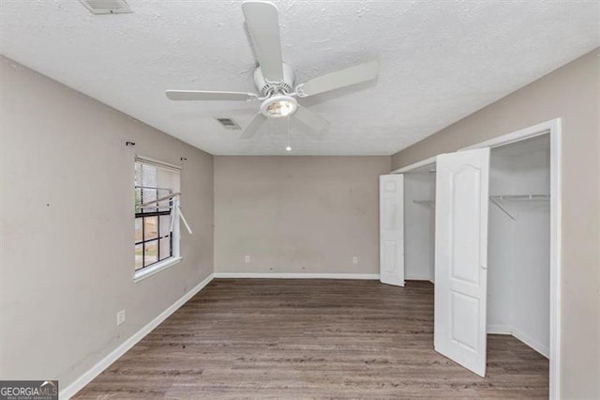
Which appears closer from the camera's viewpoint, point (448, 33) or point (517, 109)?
point (448, 33)

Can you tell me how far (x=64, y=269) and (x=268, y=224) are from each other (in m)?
3.21

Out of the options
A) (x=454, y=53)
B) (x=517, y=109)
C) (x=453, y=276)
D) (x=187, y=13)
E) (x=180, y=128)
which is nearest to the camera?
(x=187, y=13)

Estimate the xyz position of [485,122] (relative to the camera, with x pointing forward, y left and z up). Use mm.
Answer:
(2254, -1749, 731)

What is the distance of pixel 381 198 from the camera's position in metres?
4.54

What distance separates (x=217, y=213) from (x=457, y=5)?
4621mm

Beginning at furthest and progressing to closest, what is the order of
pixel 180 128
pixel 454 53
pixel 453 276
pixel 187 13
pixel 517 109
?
pixel 180 128, pixel 453 276, pixel 517 109, pixel 454 53, pixel 187 13

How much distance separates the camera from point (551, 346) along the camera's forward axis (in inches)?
64.0

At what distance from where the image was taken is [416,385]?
2.05 m

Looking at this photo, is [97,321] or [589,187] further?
[97,321]

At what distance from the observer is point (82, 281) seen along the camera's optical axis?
6.63 feet

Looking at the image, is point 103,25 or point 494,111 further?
point 494,111

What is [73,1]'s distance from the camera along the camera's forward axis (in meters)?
1.05

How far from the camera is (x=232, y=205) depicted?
485 centimetres

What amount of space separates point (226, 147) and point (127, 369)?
3079mm

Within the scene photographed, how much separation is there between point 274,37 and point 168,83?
118 centimetres

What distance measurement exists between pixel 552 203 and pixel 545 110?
0.66 metres

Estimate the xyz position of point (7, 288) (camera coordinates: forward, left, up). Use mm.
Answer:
(1527, 1875, -567)

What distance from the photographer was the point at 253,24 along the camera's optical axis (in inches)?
36.8

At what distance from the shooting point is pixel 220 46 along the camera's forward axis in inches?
52.9

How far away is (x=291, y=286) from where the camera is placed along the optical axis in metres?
4.34

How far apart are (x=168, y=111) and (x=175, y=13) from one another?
1446mm

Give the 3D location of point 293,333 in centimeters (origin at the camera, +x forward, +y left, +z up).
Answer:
(283, 7, -158)
